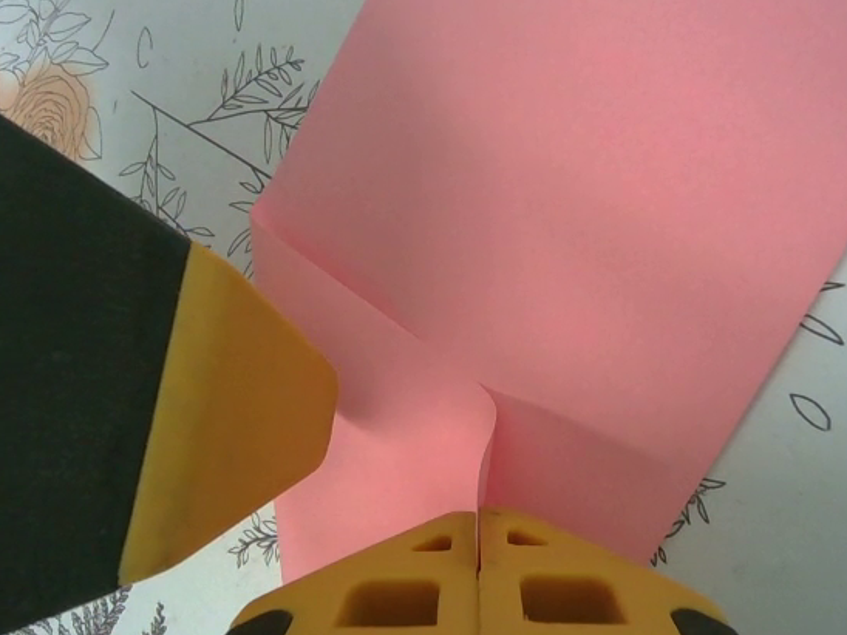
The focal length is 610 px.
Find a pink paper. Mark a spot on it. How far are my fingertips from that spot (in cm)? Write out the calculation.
Where the fingertips would meet: pixel (479, 542), depth ≈ 9.4 cm
Pink paper: pixel (595, 170), depth ≈ 9.6 cm
Forward = object depth - fingertip depth = 9.6 - 9.4 = 0.2 cm
Right of the fingertips ≈ 1.8 cm
Down from the fingertips ≈ -5.8 cm
Distance = √(forward² + right² + down²) = √(0.2² + 1.8² + (-5.8)²) = 6.1 cm
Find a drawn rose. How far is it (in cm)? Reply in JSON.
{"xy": [50, 108], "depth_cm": 16.2}
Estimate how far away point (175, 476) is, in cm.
6.3
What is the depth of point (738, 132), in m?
0.088
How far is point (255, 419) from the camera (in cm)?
7.5
